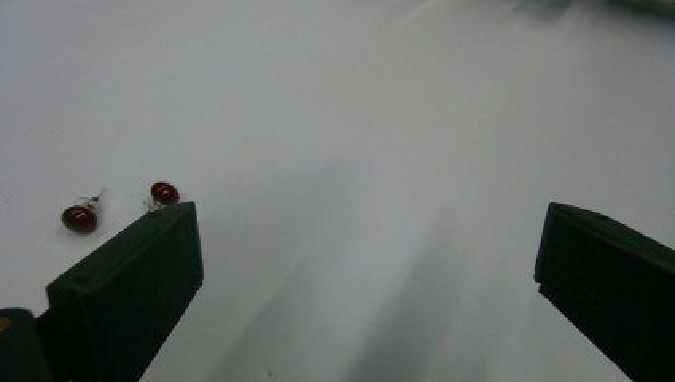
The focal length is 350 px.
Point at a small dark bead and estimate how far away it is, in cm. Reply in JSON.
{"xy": [78, 218], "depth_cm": 12.9}
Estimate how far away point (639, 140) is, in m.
0.210
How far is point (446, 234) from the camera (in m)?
0.153
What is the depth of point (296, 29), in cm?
23.6
